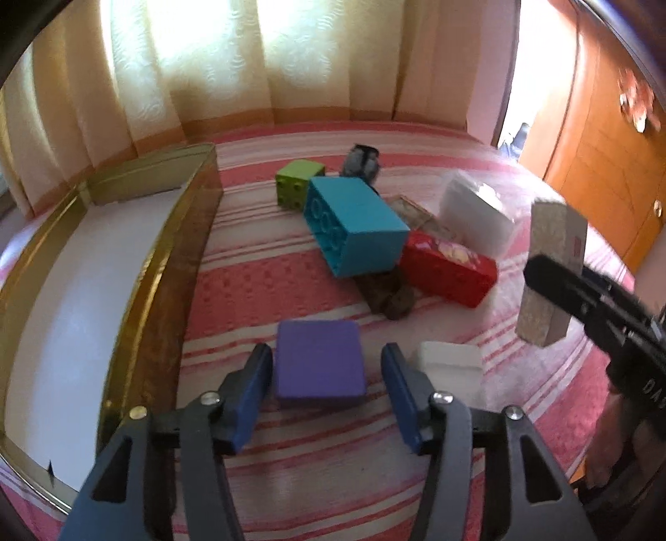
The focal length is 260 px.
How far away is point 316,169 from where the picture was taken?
20.0 cm

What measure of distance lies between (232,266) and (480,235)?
0.619 ft

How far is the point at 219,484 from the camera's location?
43 mm

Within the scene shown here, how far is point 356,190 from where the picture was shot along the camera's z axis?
150mm

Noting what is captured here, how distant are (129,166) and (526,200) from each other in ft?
1.75

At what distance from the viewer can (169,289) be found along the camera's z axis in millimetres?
115

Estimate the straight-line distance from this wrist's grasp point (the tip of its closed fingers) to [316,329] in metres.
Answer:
0.02

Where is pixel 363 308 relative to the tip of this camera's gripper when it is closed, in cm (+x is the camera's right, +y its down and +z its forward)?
(2.3, -2.1, 1.9)

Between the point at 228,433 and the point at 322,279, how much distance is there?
11.4cm

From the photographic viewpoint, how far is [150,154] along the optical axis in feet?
1.05

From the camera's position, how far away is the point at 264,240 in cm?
18.4

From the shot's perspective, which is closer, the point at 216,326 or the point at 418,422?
the point at 418,422

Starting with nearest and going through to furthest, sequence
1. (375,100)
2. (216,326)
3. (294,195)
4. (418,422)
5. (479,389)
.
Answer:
(418,422)
(479,389)
(216,326)
(294,195)
(375,100)

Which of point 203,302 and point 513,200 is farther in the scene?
point 513,200

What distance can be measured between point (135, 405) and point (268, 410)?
61 mm

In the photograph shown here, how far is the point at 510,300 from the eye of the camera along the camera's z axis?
0.521 ft

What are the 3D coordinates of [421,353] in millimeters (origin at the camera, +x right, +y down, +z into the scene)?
(45, 32, 110)

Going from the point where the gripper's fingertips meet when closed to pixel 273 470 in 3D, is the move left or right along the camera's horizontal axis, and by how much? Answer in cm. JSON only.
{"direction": "left", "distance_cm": 2.3}

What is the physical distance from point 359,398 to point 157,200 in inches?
10.31

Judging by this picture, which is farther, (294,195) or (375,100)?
(375,100)

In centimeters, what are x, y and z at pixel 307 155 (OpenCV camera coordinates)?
(-2.3, -16.6, 29.7)

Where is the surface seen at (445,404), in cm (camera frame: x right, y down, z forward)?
(3.9, 3.9, 7.0)

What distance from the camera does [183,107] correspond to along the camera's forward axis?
0.988ft

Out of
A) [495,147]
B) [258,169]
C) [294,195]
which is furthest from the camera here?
[495,147]

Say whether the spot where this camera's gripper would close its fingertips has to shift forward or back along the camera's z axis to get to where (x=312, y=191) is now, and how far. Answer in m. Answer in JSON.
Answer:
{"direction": "forward", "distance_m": 0.025}

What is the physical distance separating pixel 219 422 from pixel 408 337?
108 millimetres

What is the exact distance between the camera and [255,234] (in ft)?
0.62
